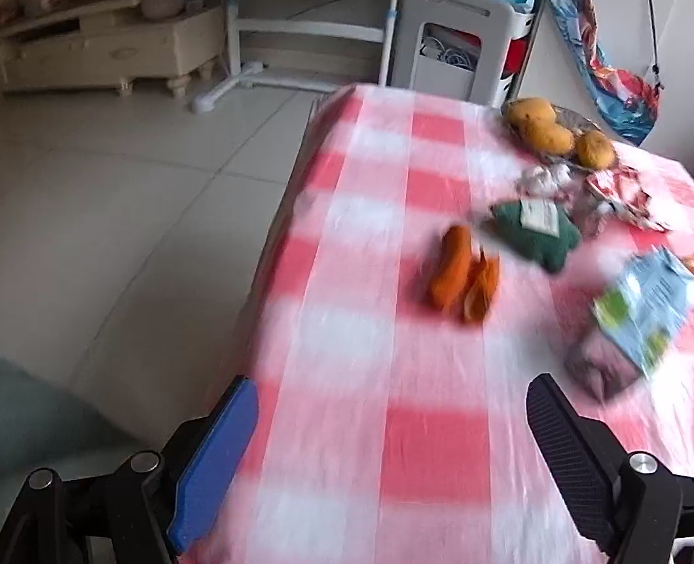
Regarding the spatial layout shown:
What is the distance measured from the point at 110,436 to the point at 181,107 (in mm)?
1209

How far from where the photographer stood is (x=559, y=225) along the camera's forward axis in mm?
272

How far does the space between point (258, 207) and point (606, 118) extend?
3.599ft

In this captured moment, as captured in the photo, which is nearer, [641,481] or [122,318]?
[641,481]

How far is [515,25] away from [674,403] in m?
1.115

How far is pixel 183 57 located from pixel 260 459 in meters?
1.466

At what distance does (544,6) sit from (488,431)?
1.232 m

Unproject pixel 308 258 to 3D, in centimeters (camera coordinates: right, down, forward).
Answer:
(-2.5, -1.6, 26.6)

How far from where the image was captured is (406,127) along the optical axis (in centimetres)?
38.9

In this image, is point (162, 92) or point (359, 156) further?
point (162, 92)

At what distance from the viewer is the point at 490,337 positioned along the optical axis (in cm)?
23.7

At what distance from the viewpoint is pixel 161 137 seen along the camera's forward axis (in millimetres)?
1145

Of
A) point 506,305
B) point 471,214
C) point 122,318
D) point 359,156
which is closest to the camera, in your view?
point 506,305

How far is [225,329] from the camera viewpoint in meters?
0.728

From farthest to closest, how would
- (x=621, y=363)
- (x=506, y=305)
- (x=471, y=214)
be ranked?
(x=471, y=214), (x=506, y=305), (x=621, y=363)

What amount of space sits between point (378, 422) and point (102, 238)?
925 millimetres

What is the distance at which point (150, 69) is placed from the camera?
48.30 inches

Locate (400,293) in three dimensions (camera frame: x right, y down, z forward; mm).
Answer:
(34, 7, 255)

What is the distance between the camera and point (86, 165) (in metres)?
1.052

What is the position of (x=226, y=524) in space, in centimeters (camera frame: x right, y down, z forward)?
(-5.9, 11.1, 15.7)

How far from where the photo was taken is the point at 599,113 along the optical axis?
40.76 inches

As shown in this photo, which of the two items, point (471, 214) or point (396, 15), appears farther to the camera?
point (396, 15)
